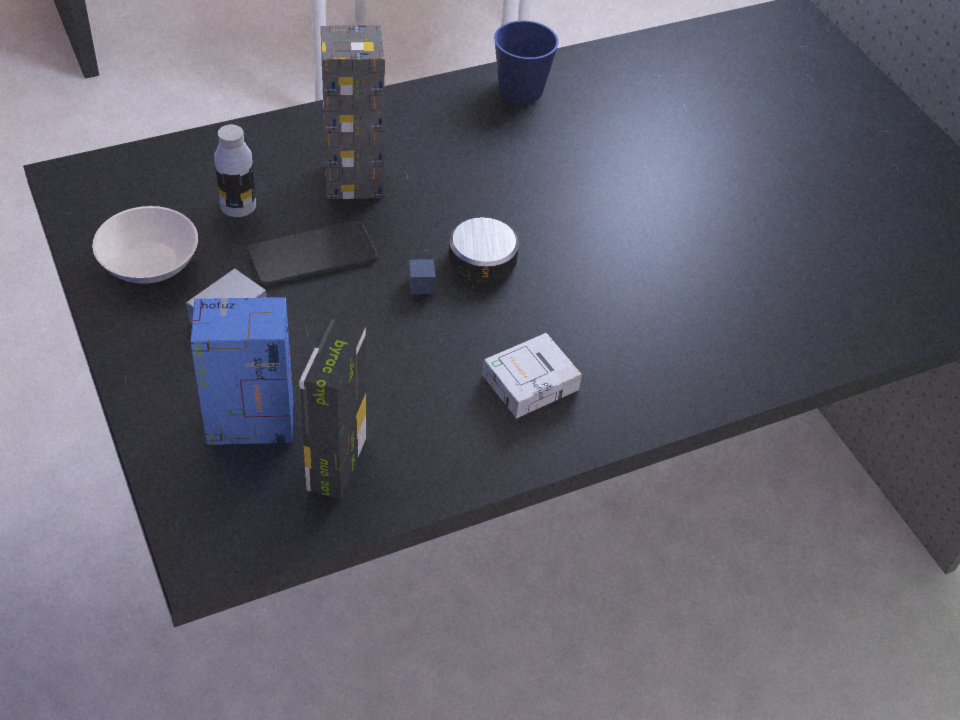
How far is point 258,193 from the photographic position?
1654 millimetres

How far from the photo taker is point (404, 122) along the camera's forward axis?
1.766 m

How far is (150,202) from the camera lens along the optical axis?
1631mm

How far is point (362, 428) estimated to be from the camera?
4.515 feet

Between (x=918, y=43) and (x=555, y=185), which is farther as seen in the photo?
(x=918, y=43)

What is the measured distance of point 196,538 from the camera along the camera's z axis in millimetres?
1311

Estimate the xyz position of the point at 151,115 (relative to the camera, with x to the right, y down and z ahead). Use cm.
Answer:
(-69.8, -51.9, 274.7)

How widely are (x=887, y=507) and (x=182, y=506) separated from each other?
132.1cm

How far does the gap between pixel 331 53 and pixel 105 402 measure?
18.70 inches

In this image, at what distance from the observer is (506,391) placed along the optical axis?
4.707 feet

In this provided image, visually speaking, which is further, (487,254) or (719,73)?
(719,73)

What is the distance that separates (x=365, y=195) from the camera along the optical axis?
1656mm

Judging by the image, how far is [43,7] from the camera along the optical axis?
9.760ft

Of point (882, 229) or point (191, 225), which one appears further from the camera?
point (882, 229)

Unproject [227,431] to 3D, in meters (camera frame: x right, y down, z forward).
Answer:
(-0.268, 0.076, 1.374)

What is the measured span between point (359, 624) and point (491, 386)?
2.202 feet

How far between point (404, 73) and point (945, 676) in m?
1.698
